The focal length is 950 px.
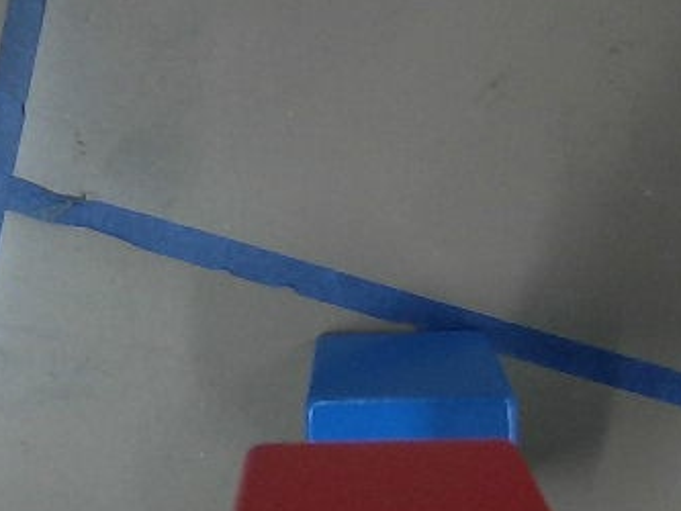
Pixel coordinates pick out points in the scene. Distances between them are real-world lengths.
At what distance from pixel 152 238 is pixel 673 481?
0.167 meters

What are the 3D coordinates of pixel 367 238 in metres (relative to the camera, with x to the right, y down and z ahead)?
(0.007, -0.005, 0.265)

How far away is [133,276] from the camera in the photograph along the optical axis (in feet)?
0.879

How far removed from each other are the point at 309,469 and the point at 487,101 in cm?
13.0

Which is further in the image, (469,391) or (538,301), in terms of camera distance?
(538,301)

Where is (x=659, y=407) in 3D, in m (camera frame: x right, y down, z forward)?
(0.092, 0.044, 0.275)

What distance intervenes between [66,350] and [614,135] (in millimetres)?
165

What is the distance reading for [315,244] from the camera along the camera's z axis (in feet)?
0.870

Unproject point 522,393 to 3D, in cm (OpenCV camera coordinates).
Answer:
(5.2, 4.0, 27.5)

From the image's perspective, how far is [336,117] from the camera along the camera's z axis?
25.7 centimetres

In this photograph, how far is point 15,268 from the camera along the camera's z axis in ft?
0.878

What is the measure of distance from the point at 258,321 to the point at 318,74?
0.071 meters

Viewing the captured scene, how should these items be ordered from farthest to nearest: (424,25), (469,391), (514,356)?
(514,356) → (424,25) → (469,391)

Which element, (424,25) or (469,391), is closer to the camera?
(469,391)

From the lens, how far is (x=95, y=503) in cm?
28.4

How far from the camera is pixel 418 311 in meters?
0.269

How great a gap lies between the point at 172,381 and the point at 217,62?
0.302ft

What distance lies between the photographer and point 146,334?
27.2 cm

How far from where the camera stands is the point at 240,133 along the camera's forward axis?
0.848ft

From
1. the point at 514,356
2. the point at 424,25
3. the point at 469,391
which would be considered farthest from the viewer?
the point at 514,356

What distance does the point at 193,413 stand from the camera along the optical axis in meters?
0.277

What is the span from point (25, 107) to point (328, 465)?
14.8 centimetres

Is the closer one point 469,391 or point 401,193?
point 469,391
